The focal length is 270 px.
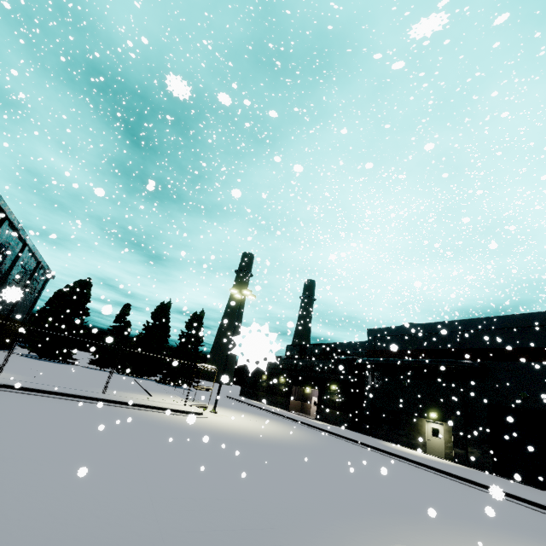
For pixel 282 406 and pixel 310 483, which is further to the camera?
pixel 282 406

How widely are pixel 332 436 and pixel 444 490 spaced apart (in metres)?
11.6

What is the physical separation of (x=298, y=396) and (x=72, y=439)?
35951mm

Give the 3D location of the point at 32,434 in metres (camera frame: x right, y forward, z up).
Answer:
(-7.31, 8.31, -4.92)

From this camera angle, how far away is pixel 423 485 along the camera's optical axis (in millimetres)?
12312

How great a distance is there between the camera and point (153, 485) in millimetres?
6523

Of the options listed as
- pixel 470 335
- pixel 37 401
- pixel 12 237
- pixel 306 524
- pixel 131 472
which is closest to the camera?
pixel 306 524

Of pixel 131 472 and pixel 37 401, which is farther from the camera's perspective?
pixel 37 401

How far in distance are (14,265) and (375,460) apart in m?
51.8

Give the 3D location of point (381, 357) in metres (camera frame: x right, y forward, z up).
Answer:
(11.80, 29.62, -9.12)

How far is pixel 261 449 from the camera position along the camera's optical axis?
1271cm

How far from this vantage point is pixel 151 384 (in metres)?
34.6

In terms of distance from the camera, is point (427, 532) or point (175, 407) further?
point (175, 407)

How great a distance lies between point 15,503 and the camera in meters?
4.72

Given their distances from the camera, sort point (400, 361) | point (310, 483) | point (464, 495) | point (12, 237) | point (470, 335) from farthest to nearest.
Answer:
point (12, 237) → point (400, 361) → point (470, 335) → point (464, 495) → point (310, 483)

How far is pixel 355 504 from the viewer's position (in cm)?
807

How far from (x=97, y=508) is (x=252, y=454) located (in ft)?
24.6

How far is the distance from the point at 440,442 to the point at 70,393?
87.8 feet

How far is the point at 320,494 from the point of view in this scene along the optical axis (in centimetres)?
831

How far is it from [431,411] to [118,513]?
1016 inches

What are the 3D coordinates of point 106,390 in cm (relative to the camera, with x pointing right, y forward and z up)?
(-1214, 1988, -854)

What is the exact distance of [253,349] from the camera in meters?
1.03

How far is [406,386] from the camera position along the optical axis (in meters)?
26.1
